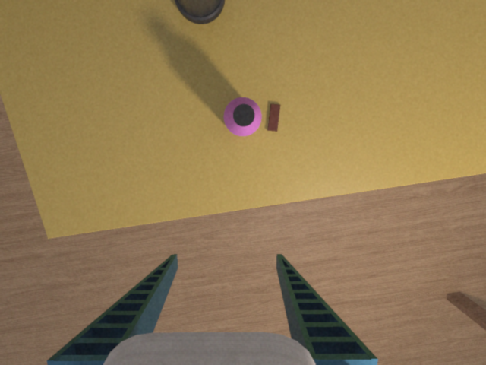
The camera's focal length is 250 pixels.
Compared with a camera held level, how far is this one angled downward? 78 deg
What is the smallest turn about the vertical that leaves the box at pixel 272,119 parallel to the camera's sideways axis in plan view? 84 deg
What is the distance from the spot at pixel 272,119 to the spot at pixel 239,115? 16 centimetres
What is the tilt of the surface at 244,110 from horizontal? 0 deg
